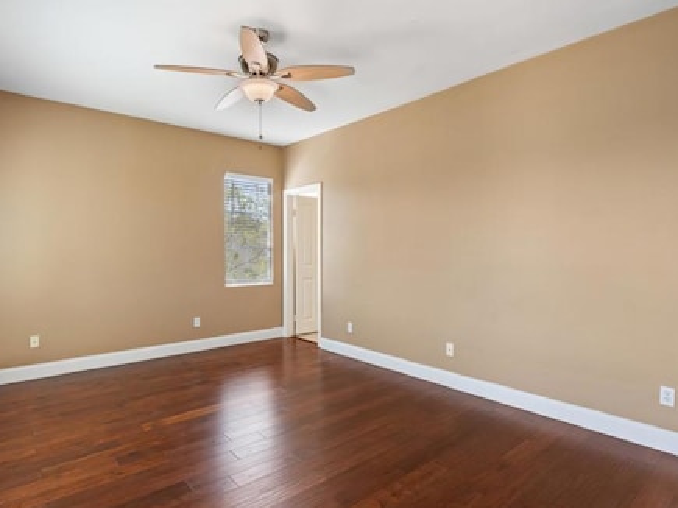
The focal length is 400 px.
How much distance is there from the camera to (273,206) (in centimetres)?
574

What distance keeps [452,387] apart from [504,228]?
1533 mm

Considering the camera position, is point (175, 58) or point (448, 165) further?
point (448, 165)

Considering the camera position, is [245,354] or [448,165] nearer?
[448,165]

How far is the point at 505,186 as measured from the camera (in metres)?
3.43

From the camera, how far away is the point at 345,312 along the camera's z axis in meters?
4.92

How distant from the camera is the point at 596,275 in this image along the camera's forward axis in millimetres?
2929

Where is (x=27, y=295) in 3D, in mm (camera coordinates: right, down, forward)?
(-3059, 407, 3811)

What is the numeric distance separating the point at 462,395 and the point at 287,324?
2.90m

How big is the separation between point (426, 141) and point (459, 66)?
0.81 meters

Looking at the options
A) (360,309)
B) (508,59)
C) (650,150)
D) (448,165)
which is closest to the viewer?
(650,150)

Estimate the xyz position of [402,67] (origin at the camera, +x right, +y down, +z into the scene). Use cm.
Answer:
(52, -153, 334)

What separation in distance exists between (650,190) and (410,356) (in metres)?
2.45

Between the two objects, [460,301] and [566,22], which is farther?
[460,301]

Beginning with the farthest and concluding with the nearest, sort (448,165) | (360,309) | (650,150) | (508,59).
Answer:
(360,309)
(448,165)
(508,59)
(650,150)

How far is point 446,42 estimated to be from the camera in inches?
116

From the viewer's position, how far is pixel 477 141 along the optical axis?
3.61 m

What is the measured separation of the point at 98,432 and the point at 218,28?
2928 mm

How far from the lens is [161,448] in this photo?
2.57m

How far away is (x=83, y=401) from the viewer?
10.9ft

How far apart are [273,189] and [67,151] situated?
2.52 m

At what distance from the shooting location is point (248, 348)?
5.13 meters

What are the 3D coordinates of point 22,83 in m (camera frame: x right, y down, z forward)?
(-2.86, -1.54, 3.52)
